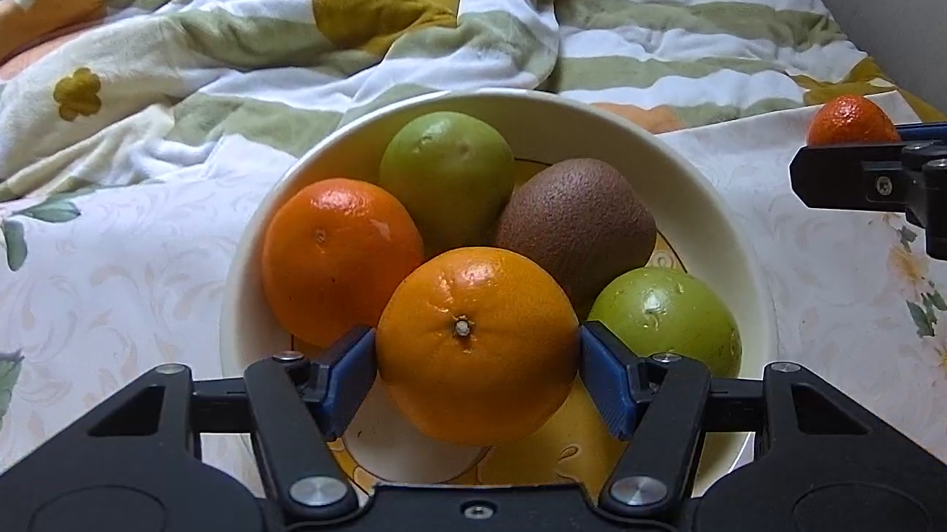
### What width must the gripper clear to close on the large orange @ (477, 335)?
0.050 m

### how far between the bowl @ (545, 128) and the large orange @ (477, 335)
0.129 m

### Could you check which is nearer to the camera, the bowl @ (545, 128) or the large orange @ (477, 335)?
the large orange

